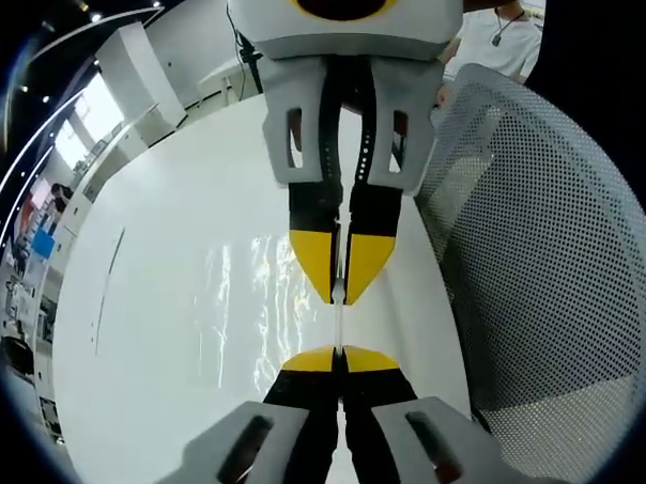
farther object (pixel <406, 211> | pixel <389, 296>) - Pixel <406, 211>.
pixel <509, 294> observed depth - 14 centimeters.
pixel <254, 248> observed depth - 26 centimeters.
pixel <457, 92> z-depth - 16 centimeters.
